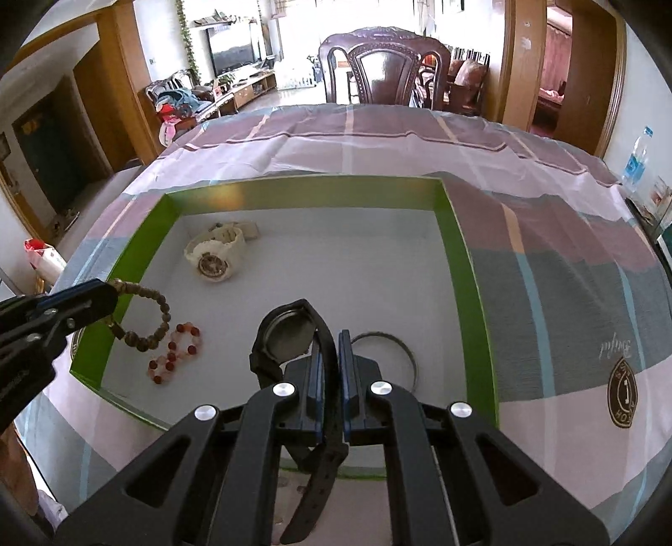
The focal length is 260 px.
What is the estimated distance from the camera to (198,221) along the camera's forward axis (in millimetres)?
252

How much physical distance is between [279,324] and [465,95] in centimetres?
258.9

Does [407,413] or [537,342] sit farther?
[537,342]

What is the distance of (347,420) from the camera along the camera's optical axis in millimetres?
69

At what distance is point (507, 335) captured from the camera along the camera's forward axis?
0.180 meters

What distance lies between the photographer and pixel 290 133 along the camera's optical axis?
1.468 ft

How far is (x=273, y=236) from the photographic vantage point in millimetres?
263

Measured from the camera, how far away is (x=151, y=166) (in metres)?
0.470

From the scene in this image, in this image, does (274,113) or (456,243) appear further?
(274,113)

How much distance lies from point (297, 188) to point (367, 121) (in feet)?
1.163

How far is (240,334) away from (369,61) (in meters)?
0.913

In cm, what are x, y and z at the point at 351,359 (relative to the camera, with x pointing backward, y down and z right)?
(-9.6, 3.3, 0.8)

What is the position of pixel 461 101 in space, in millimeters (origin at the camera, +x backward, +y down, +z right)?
(-1755, -1566, 1181)

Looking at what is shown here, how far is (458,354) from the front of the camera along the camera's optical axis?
0.474 ft

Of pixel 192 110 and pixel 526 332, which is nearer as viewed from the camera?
pixel 526 332

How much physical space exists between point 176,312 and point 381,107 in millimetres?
600

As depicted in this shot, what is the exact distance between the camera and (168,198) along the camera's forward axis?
0.753 feet
